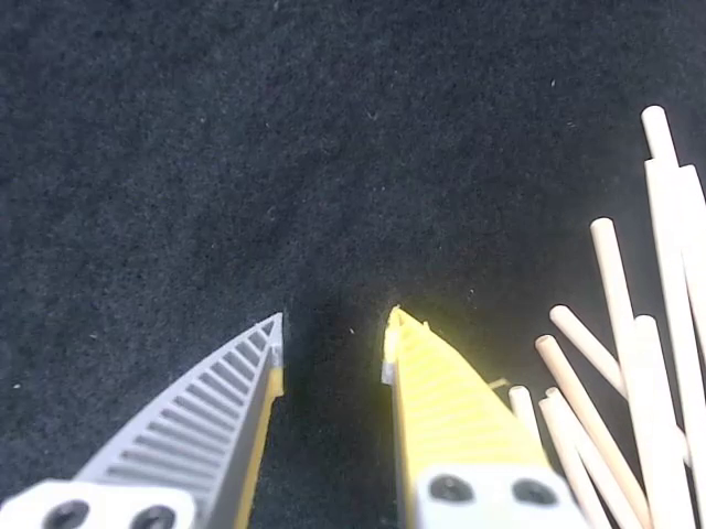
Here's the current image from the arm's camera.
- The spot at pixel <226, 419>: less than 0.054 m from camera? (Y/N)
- N
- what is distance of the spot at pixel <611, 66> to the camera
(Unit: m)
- 0.149 m
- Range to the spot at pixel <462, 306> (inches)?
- 5.6 in
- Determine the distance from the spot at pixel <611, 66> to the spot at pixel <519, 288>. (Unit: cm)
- 7.2 cm
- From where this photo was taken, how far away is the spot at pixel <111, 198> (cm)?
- 13.5 cm
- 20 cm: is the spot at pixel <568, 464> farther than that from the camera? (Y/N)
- N
